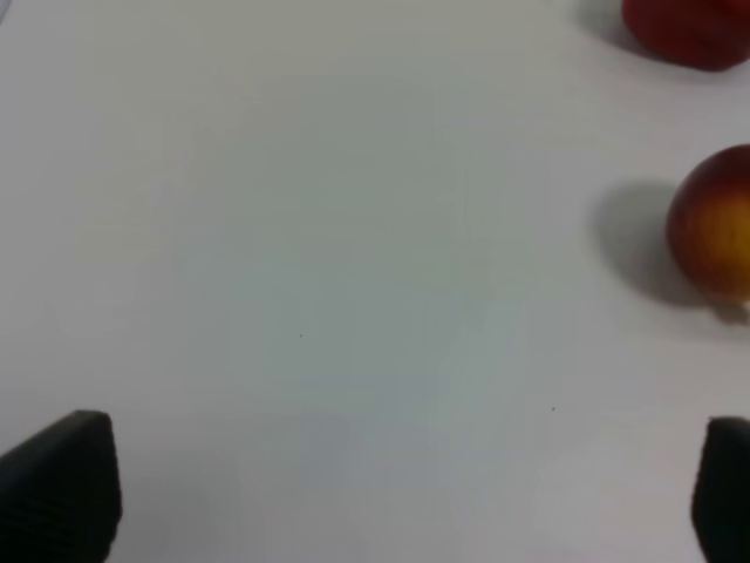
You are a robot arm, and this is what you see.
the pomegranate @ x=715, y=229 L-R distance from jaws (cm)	right: 16
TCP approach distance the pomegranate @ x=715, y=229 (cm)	23
